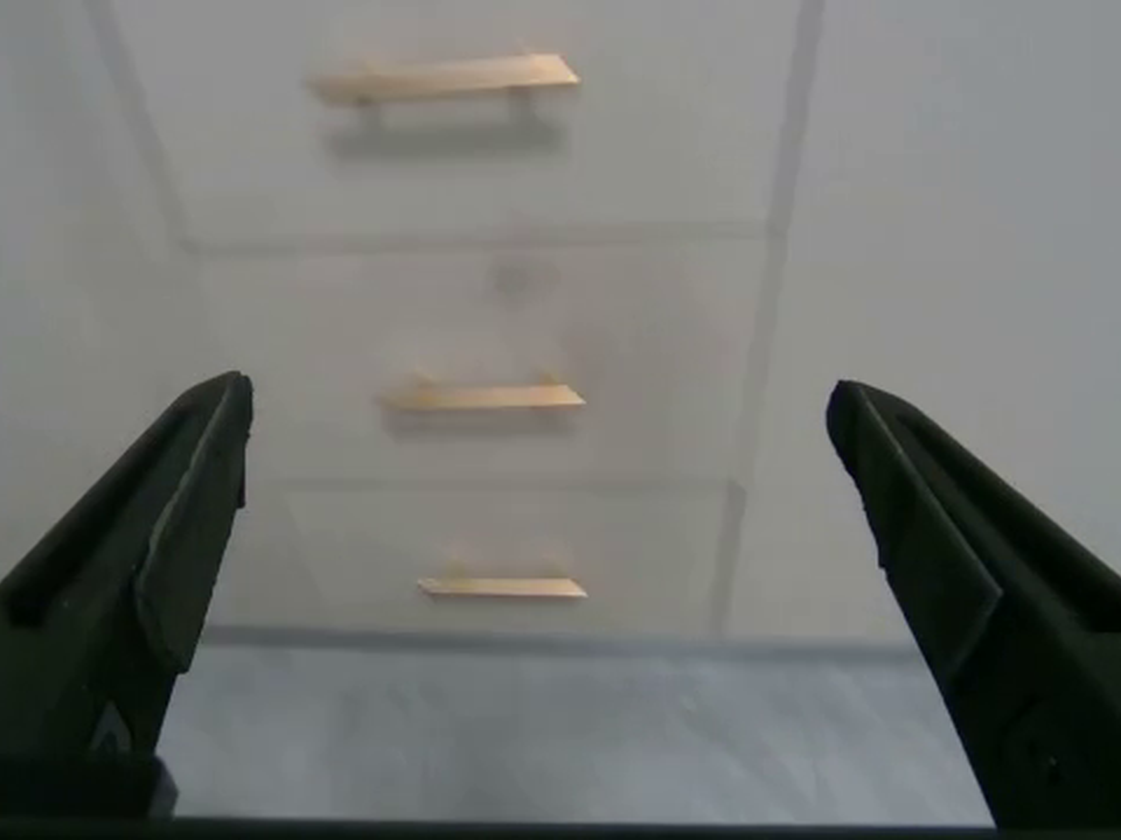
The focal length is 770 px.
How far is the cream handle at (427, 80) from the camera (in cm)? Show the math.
Actual size ≈ 14.7 cm
Edges: (314, 90), (568, 68)
Apparent size = √((568 - 314)² + (90 - 68)²) = 255 px
Distance = focal length × actual size / apparent size = 770 × 14.7 / 255 = 44.4 cm
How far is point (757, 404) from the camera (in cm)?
56.0
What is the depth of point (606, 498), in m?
0.640
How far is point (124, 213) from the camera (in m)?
0.510
